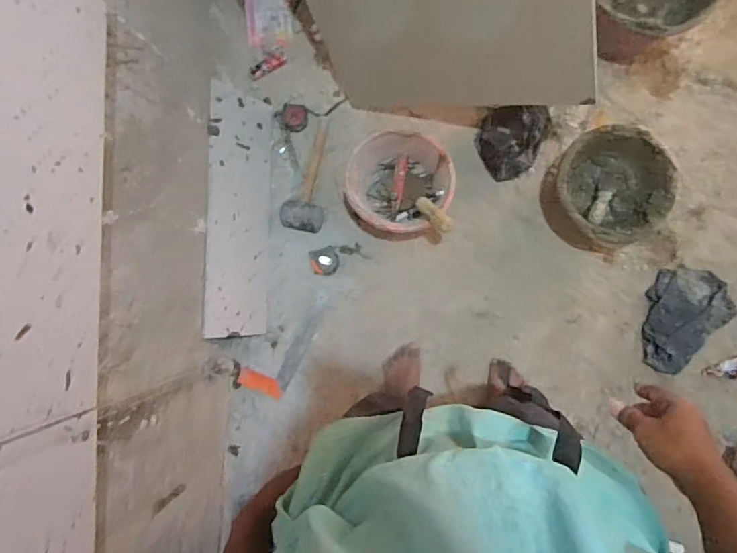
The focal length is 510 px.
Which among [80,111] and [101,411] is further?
[101,411]

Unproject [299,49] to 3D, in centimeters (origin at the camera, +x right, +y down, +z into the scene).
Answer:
(-19.0, -62.3, 140.4)

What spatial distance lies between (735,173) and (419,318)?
87.0 cm

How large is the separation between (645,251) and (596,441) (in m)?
0.498

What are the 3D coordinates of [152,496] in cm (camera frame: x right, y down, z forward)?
(-40.5, 41.4, 96.2)

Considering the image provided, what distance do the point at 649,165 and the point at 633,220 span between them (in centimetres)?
12.9

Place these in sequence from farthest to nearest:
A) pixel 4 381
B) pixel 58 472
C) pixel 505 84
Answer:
pixel 505 84
pixel 58 472
pixel 4 381

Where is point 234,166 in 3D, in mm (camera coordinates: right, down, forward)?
(-328, -270, 1253)

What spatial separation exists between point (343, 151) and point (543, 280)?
0.624 m

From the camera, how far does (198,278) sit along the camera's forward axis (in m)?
1.152

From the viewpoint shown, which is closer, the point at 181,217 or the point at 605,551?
the point at 605,551

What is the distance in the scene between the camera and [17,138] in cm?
59.5

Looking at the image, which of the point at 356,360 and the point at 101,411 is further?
the point at 356,360

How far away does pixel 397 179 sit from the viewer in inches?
51.04

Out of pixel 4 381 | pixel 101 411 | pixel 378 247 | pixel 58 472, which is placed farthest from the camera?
pixel 378 247

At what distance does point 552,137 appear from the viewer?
52.18 inches

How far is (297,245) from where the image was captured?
1351 millimetres

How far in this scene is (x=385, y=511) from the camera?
36.2 cm

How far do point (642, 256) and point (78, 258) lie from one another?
1221 mm

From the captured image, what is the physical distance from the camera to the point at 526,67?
1.156m

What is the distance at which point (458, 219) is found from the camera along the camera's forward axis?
1.341 m

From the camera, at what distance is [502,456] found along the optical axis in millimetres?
388

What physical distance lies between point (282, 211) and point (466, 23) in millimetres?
620
